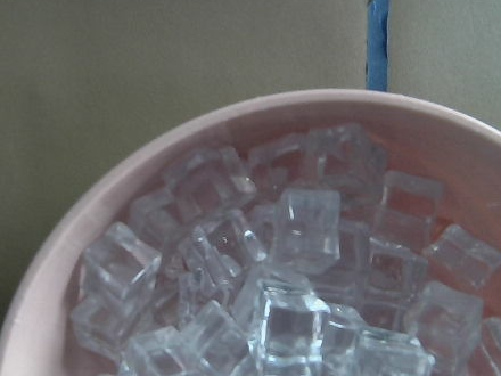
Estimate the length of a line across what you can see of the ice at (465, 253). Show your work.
Real span ≈ 1.6 cm
Endpoints: (451, 272), (476, 240)
Span in the image = √((476 - 451)² + (272 - 240)²) = 41 px
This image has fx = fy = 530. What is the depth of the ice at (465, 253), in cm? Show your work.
Distance from the camera = focal length × real span / span in the image = 530 × 1.6 / 41 = 20.7 cm
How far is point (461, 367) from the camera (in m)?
0.19
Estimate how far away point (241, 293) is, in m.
0.19
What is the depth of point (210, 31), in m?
0.24
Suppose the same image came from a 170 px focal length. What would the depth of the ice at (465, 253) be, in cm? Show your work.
Distance from the camera = focal length × real span / span in the image = 170 × 1.6 / 41 = 6.6 cm
